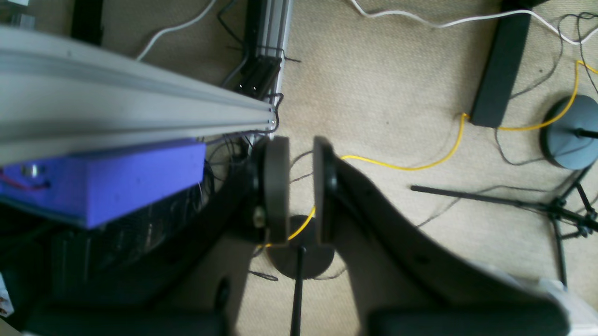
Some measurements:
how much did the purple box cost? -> Can't tell its price from a photo.
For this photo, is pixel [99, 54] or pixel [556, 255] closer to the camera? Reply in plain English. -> Pixel [99, 54] is the nearer one.
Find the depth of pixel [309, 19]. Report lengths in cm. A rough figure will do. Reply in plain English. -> Estimated at 68cm.
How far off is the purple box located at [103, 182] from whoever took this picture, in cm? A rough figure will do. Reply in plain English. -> Estimated at 14cm.
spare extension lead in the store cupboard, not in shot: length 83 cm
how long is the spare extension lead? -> 83 cm
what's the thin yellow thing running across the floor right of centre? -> It's a yellow cable.
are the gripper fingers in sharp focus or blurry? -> They're blurry, especially toward the bottom of the frame.
